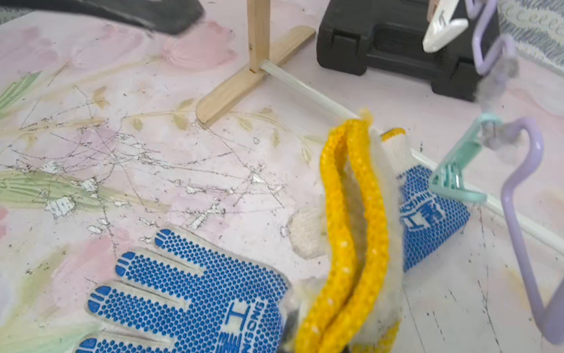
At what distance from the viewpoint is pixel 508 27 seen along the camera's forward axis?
489 mm

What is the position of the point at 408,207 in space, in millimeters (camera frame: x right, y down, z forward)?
(127, 27, 331)

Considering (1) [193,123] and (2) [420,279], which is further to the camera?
(1) [193,123]

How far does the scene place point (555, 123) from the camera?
0.40 m

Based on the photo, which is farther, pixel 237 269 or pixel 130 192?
pixel 130 192

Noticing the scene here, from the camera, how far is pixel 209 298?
1.010 ft

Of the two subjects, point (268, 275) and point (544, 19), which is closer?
point (268, 275)

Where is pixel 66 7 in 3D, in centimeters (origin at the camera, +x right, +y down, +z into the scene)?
(-7.3, -5.4, 11.6)

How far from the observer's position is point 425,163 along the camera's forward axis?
1.147 feet

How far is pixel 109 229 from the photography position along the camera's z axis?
347mm

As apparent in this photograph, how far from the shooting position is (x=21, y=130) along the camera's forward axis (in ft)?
1.36

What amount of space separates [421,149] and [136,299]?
0.32 metres

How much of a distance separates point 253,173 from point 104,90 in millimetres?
234

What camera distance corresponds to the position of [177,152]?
1.287ft

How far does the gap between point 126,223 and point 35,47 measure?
1.075 ft

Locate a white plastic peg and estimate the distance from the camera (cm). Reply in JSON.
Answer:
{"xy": [444, 20], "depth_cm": 26.2}

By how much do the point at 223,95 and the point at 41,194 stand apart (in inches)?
8.33

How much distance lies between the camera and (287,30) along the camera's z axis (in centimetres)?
50.4
